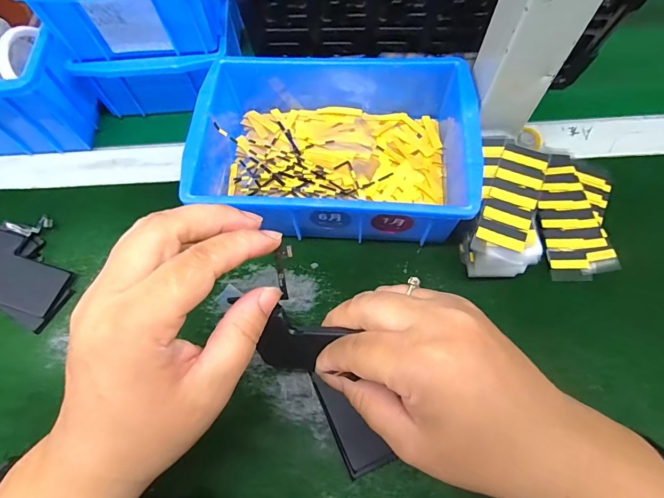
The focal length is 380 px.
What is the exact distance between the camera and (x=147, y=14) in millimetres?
275

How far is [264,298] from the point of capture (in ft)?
0.57

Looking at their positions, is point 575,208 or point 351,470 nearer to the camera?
point 351,470

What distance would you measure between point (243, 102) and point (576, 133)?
29.6cm

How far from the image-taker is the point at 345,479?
23.2 centimetres

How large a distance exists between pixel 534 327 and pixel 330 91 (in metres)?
0.25

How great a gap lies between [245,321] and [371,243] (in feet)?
0.50

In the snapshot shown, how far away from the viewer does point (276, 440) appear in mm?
243

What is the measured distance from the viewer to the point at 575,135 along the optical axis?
1.097ft

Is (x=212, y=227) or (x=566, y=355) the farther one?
(x=566, y=355)

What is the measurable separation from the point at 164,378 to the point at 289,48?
11.57 inches

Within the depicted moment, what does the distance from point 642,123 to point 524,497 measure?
1.140 feet

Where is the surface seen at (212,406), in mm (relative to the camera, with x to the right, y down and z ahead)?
(-48, 63, 153)

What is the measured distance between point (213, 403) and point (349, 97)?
0.28 metres

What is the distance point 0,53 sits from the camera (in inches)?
11.40

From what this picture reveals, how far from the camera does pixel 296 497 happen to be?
0.23 meters

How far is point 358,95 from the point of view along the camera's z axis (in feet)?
1.10

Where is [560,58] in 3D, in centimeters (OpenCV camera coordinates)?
(14.1, -11.7, 23.3)

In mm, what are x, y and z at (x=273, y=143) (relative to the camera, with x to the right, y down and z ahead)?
(-49, -87, 313)

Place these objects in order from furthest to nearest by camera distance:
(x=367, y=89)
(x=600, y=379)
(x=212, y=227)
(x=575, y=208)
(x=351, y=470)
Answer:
(x=367, y=89) > (x=575, y=208) > (x=600, y=379) > (x=351, y=470) > (x=212, y=227)

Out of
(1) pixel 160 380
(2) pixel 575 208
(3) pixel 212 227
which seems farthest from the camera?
(2) pixel 575 208

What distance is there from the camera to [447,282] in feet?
0.93

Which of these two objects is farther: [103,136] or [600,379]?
[103,136]
